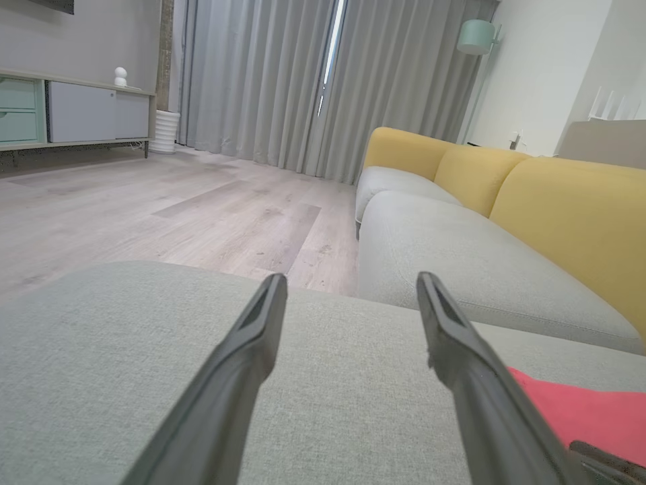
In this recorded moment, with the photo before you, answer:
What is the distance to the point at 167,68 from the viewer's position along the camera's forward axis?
291.5 centimetres

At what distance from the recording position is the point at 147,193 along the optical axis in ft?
6.195

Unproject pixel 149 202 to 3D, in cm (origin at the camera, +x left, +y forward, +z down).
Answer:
(89.3, 176.4, -20.5)

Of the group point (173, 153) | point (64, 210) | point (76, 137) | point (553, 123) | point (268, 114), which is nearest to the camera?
point (64, 210)

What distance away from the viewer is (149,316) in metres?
0.320

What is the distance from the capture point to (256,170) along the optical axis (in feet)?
10.628

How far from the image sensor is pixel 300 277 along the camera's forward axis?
1.287 metres

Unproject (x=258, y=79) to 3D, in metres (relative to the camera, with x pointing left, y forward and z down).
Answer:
(0.653, 3.481, -1.675)

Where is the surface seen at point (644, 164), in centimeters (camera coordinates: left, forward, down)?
(-118.0, 109.3, -29.0)

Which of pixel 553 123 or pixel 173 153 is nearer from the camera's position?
pixel 553 123

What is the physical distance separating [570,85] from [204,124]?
3.294m

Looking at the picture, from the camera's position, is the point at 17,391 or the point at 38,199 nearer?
the point at 17,391

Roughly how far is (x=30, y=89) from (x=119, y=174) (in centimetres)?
60.8

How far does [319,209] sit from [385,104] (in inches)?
68.92

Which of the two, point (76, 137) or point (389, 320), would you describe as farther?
point (76, 137)

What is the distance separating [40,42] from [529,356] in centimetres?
281.3

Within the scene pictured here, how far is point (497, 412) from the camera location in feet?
0.187

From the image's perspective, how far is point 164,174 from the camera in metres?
2.379

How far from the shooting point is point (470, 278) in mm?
649

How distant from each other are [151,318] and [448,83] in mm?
3720

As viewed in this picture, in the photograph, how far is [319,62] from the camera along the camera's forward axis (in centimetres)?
337.4

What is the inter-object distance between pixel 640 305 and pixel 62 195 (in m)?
2.192

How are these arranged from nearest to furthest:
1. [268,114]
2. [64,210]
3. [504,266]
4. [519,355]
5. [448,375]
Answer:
1. [448,375]
2. [519,355]
3. [504,266]
4. [64,210]
5. [268,114]
